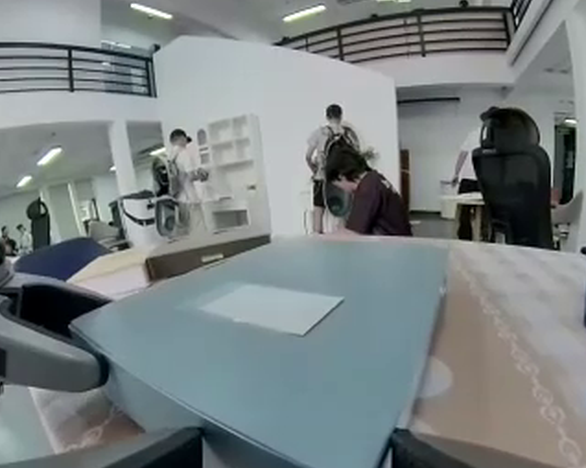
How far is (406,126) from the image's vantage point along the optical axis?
17.005ft

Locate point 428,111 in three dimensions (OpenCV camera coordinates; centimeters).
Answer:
(249.0, -237.9, 491.8)

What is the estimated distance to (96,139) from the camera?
500.7 centimetres

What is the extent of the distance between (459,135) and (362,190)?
4.561 meters

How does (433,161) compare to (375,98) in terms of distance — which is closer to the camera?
(375,98)

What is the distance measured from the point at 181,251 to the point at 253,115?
3805 mm

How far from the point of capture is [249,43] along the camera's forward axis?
3.667 meters

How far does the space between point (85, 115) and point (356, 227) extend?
4521mm

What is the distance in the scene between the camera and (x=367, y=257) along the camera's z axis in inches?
9.39

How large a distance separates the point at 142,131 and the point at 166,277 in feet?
19.976

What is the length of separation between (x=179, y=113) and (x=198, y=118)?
44.6 centimetres

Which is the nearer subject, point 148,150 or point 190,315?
point 190,315

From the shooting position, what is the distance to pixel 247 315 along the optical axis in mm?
140

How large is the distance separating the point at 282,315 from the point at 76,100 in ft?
16.965

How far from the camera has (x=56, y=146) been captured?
4652 millimetres

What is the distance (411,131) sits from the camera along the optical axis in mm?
5156

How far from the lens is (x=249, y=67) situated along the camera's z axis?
374.7 centimetres

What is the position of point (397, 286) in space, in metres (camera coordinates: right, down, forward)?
(0.064, 0.031, 0.162)

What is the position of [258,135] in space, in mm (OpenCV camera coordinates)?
(-473, -1398, 3939)

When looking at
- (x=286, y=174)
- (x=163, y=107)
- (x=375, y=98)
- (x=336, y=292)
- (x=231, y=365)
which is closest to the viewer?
(x=231, y=365)

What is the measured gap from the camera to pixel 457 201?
1.659 m

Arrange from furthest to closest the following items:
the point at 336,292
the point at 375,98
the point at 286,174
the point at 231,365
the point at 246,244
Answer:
the point at 286,174, the point at 375,98, the point at 246,244, the point at 336,292, the point at 231,365

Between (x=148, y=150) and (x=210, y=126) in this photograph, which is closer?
(x=210, y=126)
